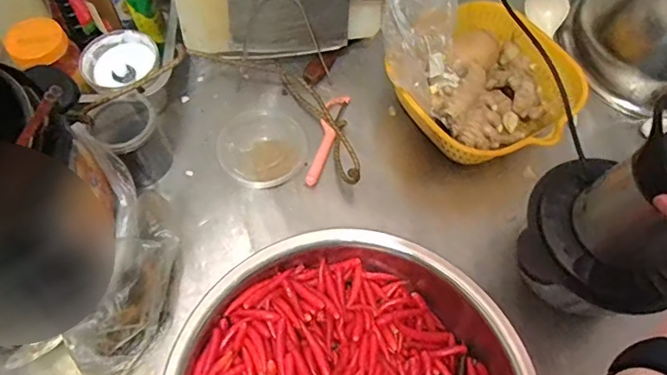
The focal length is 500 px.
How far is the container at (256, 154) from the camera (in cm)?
63.5
